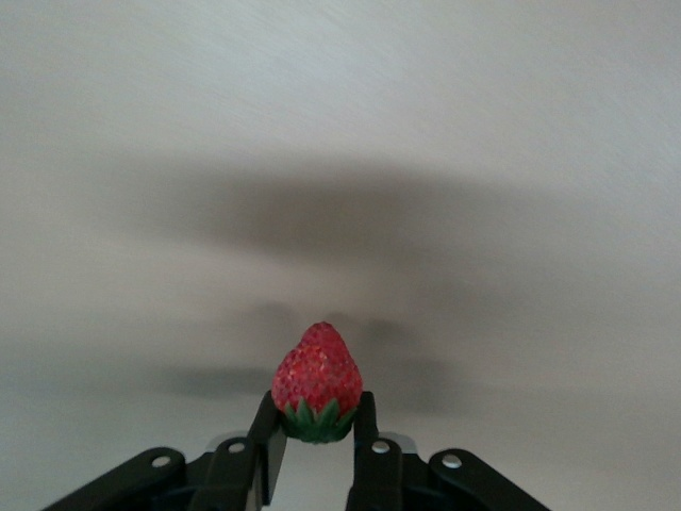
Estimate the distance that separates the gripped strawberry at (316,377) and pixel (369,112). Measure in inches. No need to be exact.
Around 4 in.
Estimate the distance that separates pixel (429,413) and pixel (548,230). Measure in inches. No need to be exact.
Around 4 in.
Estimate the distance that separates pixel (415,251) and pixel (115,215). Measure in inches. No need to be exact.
Around 5 in.
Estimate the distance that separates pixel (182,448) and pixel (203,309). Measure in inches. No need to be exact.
Around 3 in.
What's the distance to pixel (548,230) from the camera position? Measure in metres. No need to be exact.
Depth: 0.16 m.
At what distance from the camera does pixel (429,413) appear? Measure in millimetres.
The depth is 190 mm.
